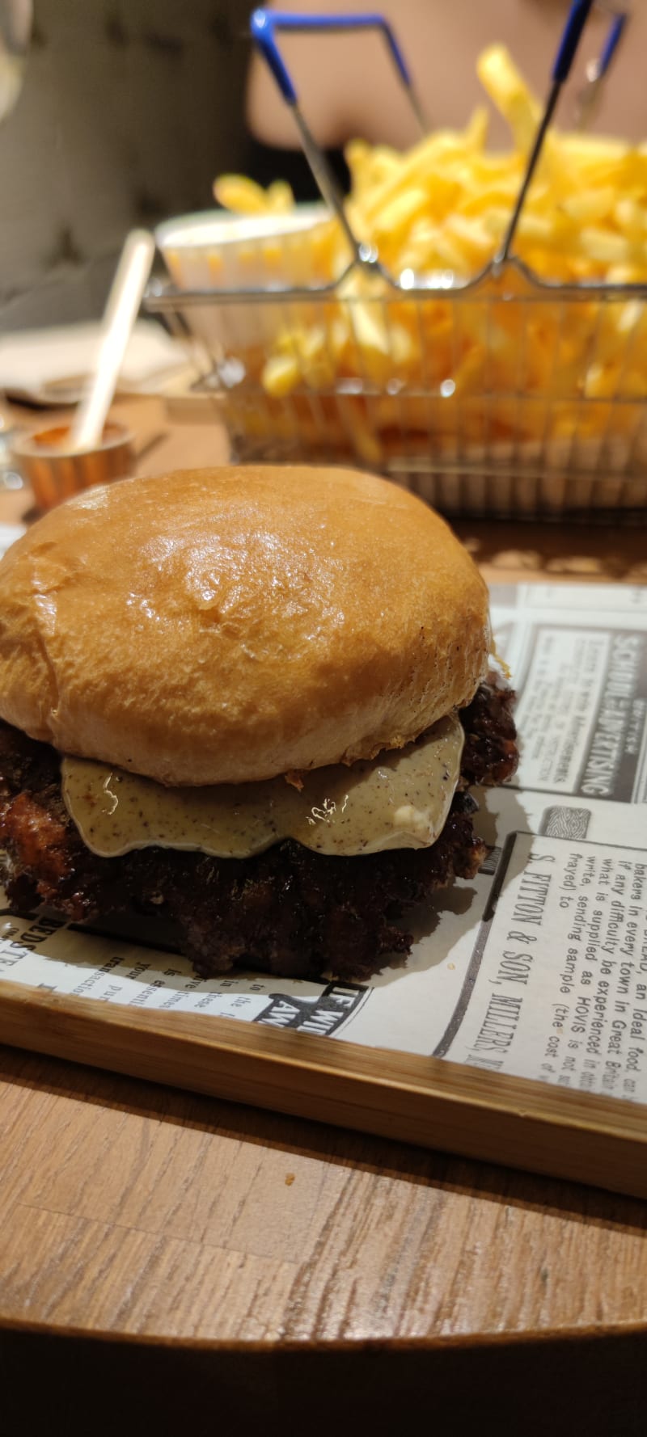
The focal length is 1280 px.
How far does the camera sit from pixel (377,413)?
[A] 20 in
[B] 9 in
[A] 20 in
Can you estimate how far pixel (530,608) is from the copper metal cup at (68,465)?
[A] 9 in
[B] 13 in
[A] 9 in
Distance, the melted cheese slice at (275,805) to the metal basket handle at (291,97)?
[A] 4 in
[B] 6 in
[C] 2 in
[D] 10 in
[D] 10 in
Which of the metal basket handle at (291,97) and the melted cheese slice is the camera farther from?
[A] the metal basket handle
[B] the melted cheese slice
[A] the metal basket handle
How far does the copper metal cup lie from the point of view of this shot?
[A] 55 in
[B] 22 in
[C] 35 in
[B] 22 in
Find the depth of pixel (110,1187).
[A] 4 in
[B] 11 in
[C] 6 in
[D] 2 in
[B] 11 in
